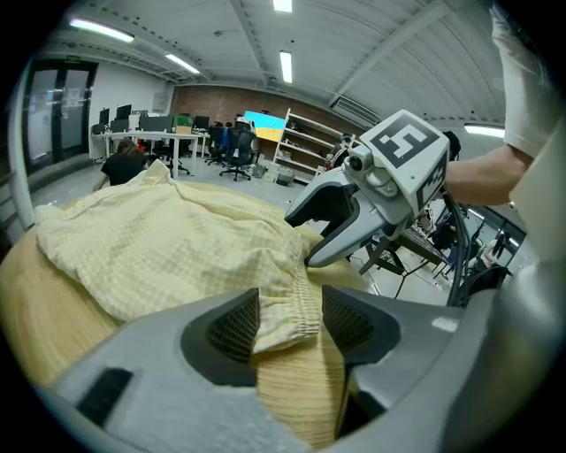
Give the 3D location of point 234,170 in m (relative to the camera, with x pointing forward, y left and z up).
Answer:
(2.768, 1.217, 1.182)

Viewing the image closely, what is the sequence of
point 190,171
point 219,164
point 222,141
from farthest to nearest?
point 219,164, point 222,141, point 190,171

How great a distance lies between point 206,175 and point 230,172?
54.4cm

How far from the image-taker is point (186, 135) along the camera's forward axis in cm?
152.2

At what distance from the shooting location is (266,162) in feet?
13.809

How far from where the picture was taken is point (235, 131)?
2.126 m

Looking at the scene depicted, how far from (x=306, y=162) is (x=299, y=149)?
59.6cm

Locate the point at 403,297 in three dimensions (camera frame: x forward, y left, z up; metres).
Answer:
(1.184, -1.373, -0.900)

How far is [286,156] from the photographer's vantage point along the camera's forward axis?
3.787m

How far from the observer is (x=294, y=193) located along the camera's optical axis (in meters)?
3.057

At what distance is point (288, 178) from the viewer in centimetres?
335.0

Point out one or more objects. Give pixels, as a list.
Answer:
- pants (176, 248)

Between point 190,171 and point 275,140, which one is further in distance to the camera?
point 275,140

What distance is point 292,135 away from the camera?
368.0cm

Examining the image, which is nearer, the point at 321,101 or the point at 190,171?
the point at 190,171

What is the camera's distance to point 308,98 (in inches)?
127.45

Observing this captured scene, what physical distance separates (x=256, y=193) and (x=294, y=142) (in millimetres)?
2496

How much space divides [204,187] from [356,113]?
4.518 m
